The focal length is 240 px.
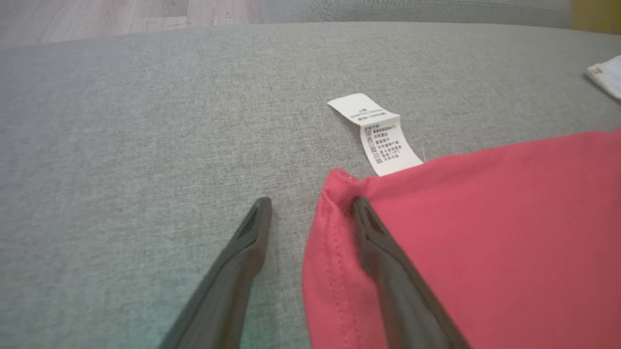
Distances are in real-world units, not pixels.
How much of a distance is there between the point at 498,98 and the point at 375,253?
15.3cm

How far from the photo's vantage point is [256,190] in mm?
108

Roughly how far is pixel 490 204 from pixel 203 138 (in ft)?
0.47

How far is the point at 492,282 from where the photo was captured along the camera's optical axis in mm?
93

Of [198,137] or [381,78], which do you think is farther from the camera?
[381,78]

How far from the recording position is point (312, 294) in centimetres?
8.9

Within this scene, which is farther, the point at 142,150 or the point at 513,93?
the point at 513,93

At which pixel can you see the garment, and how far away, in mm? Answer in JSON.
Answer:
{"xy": [485, 233], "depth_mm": 103}

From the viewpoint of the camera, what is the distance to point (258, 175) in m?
0.11

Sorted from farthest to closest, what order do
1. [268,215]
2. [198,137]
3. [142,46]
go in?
[142,46]
[198,137]
[268,215]

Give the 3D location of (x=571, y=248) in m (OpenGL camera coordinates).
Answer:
(0.119, -0.029, -0.102)

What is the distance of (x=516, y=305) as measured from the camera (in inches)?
3.53

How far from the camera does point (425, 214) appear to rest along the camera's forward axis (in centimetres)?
10.7

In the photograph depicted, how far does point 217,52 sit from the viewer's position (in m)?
0.16

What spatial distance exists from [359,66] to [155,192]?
147mm

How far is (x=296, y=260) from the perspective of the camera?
3.78 inches

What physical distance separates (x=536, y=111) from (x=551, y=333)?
14.0 centimetres

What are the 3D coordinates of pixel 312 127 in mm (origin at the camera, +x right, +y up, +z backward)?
(1, 32, -129)
